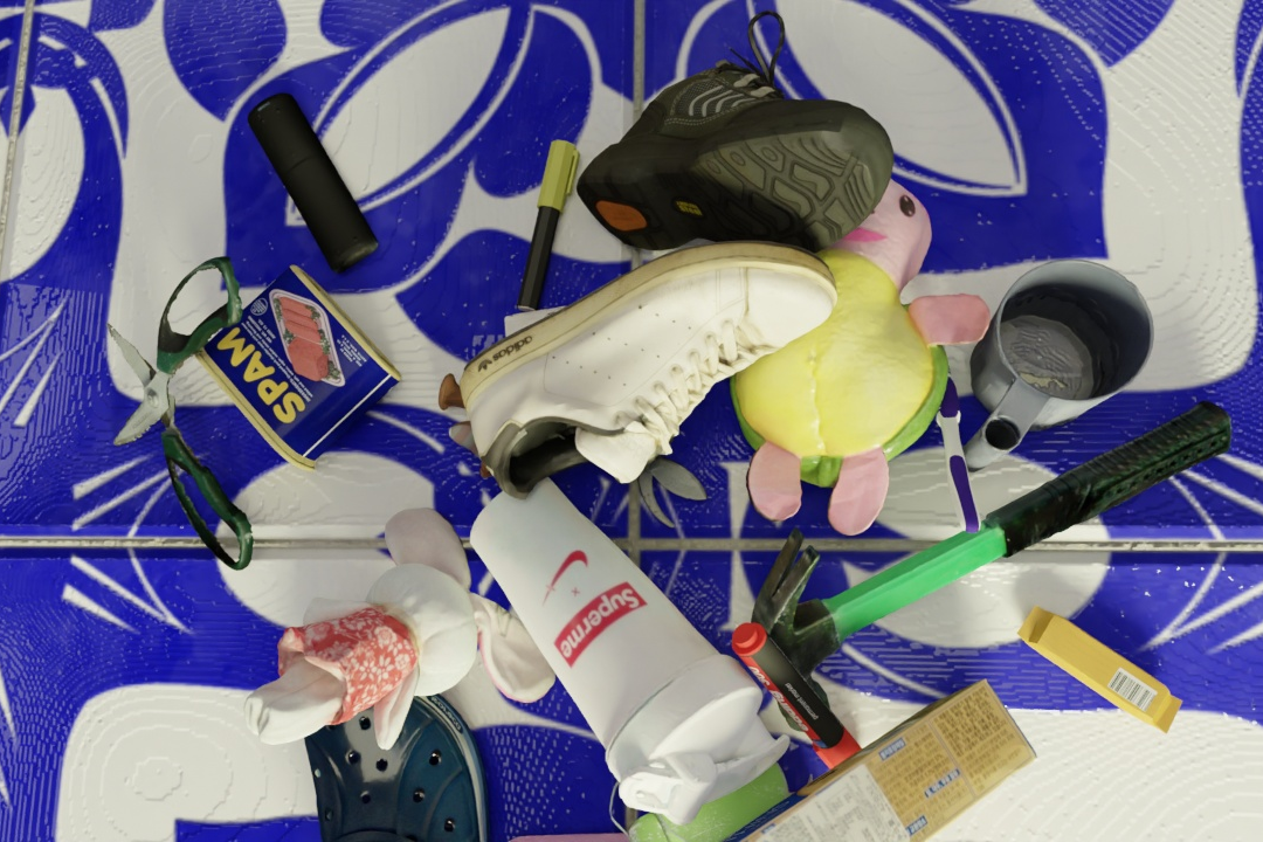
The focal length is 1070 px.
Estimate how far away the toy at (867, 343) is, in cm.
67.8
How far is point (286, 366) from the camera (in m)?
0.719
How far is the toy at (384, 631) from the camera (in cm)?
65.0
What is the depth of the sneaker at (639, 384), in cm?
63.0
